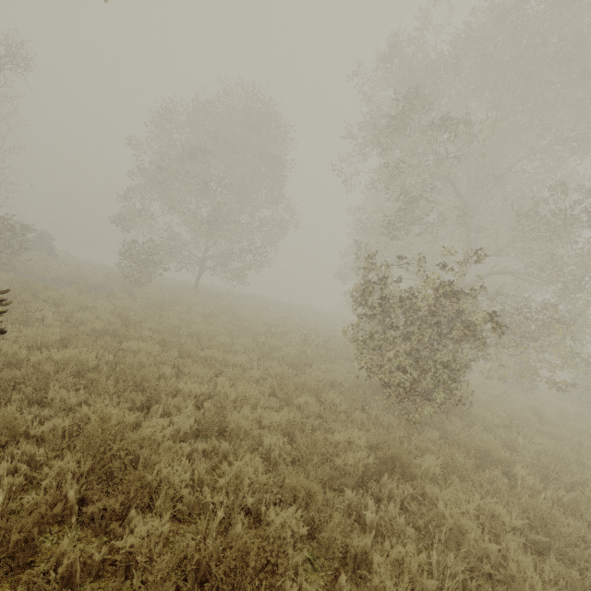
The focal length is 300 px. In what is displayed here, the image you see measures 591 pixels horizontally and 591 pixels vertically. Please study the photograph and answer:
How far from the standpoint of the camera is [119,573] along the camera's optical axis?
2520mm

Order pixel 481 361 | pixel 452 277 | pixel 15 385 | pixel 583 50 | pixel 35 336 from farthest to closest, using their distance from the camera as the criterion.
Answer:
pixel 452 277 > pixel 481 361 > pixel 583 50 > pixel 35 336 > pixel 15 385

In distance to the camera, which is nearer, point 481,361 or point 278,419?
point 278,419

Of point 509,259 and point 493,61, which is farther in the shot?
point 509,259

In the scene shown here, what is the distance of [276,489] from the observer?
3.42m

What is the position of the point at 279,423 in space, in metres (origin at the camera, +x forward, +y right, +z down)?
(5.06, -0.28, 2.19)

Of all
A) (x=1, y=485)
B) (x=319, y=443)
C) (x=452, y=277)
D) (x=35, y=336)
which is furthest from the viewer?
(x=452, y=277)

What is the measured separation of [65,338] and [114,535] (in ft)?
19.7

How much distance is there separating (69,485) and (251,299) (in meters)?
22.0

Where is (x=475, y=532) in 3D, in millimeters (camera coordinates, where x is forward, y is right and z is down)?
(3238, 1968, 2596)

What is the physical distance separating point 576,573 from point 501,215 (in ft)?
55.2

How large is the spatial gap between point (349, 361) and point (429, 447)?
612 cm

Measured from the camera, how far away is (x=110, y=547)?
2748mm

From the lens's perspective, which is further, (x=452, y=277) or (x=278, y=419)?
(x=452, y=277)

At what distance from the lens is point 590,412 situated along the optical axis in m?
12.9

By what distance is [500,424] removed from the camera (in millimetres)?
8586

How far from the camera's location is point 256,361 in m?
8.59

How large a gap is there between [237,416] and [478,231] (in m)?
15.0

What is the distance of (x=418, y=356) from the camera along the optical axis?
6.87 m
